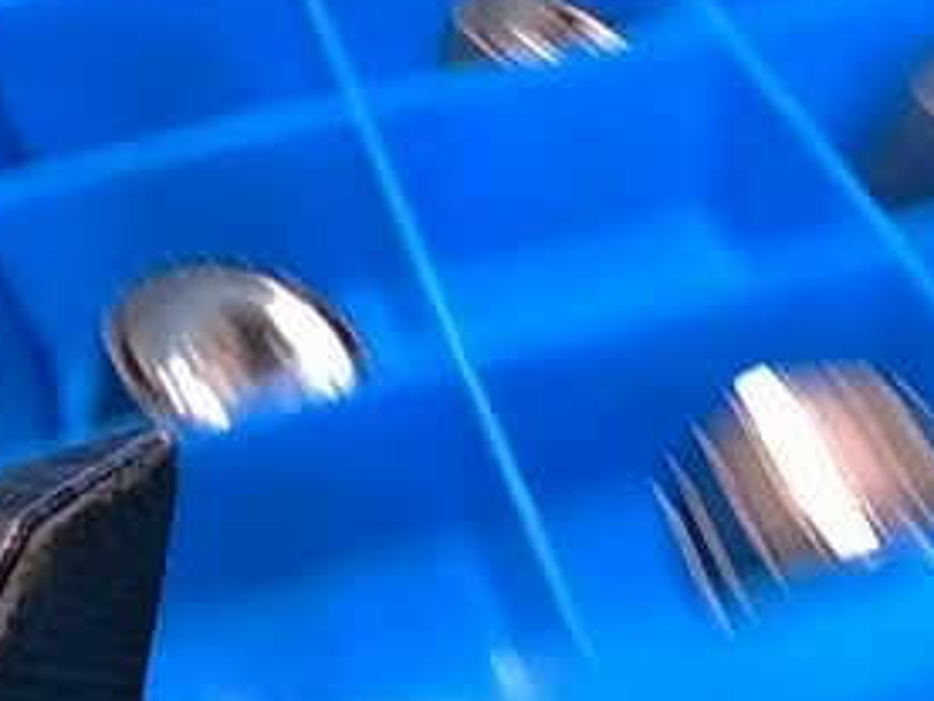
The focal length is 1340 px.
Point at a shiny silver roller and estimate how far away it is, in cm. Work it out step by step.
Pixel: (214, 343)
Endpoints: (115, 371), (338, 312)
Size in pixels = √((338 - 115)² + (371 - 312)²) = 231 px
Actual size ≈ 2.9 cm
Depth = focal length × actual size / size in pixels = 1340 × 2.9 / 231 = 16.8 cm
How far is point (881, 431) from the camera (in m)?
0.146
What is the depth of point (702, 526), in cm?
15.1
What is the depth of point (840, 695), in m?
0.105
